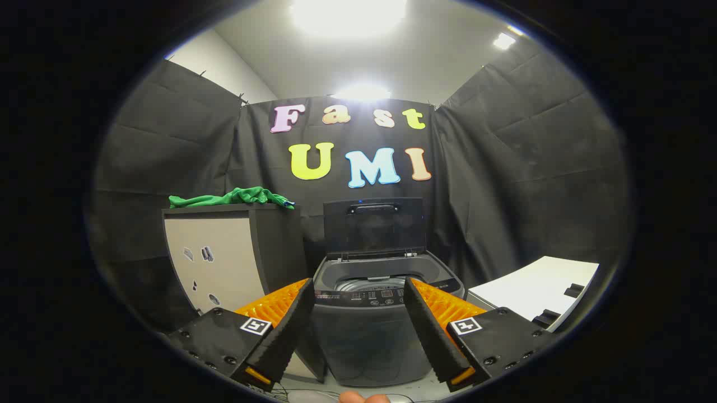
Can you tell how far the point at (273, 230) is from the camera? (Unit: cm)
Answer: 40.1 cm
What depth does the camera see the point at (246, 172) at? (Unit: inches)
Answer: 42.4 in
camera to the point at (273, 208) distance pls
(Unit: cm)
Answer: 40.4 cm
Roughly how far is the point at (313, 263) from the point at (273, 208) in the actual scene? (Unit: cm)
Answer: 81.4 cm
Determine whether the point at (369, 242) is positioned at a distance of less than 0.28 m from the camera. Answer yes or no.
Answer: no
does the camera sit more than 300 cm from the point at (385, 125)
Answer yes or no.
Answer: no
